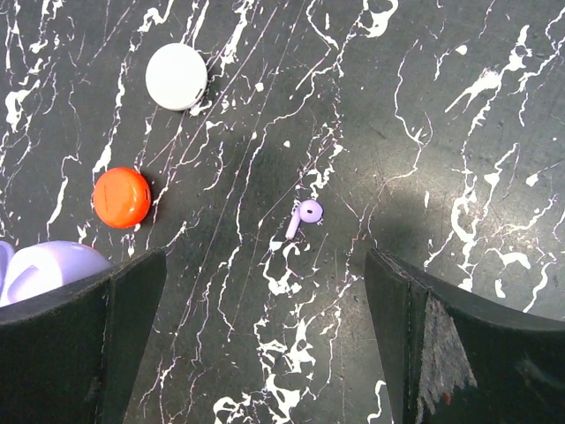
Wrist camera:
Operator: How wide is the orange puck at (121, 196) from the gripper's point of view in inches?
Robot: 1.9 inches
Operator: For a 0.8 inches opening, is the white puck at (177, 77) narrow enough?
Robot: nope
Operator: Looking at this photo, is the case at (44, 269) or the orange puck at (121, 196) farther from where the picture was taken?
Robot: the orange puck
